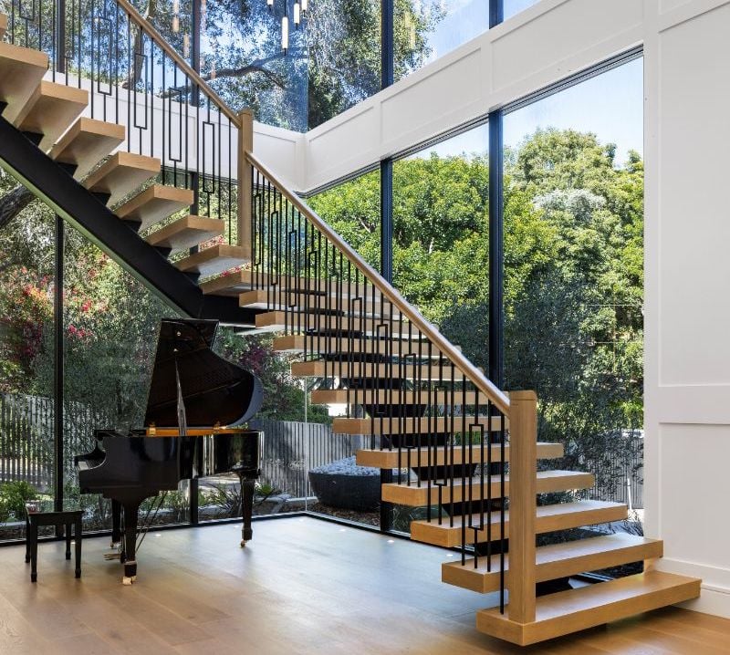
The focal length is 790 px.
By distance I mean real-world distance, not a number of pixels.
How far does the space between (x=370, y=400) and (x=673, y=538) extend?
6.53ft

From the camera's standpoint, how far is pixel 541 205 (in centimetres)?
561

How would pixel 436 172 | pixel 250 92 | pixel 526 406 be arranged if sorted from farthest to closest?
pixel 250 92 > pixel 436 172 > pixel 526 406

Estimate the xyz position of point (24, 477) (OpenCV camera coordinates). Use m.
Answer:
(-2.78, 1.22, 6.43)

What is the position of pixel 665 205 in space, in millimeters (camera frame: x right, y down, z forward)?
(1800, -729, 4727)

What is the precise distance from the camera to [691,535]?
450 cm

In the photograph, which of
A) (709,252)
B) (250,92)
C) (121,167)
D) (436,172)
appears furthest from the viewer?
(250,92)

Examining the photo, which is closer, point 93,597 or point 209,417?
point 93,597

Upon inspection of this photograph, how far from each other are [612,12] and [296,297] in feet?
9.26

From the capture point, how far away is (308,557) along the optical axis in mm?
5949

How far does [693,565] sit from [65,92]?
470 centimetres

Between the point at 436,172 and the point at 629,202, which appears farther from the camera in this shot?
the point at 436,172

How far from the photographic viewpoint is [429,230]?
6629 millimetres

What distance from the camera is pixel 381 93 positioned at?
712 centimetres

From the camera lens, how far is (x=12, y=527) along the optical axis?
6.37 meters

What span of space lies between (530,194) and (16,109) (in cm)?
361

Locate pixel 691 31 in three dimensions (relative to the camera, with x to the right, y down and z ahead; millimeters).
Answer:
(1904, -1729, 4609)

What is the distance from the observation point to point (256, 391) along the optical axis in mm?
6145

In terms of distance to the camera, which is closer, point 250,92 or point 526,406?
point 526,406

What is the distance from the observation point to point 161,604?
465 cm

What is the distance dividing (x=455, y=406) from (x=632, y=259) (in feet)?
5.79

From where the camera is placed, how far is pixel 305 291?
559 cm

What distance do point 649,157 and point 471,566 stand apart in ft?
8.79
